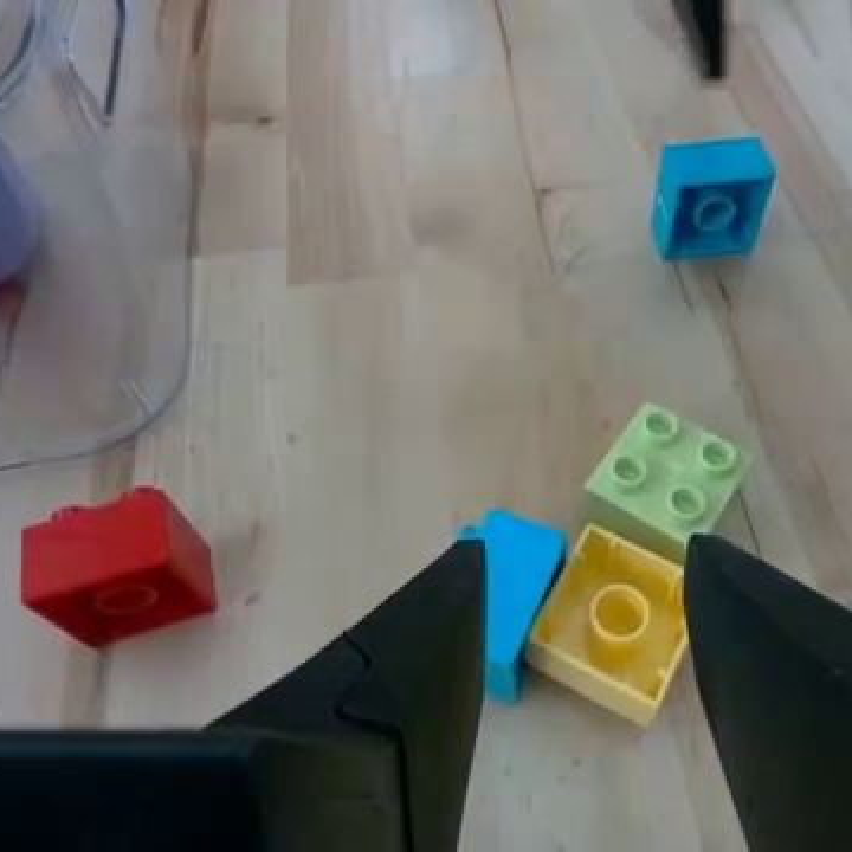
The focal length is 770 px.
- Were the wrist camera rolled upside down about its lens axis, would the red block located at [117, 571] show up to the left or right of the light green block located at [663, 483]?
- Right
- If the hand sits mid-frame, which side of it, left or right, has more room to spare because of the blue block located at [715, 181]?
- Left
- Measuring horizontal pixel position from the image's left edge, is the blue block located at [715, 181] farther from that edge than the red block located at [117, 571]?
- Yes
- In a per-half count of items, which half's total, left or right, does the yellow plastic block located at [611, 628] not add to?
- Left
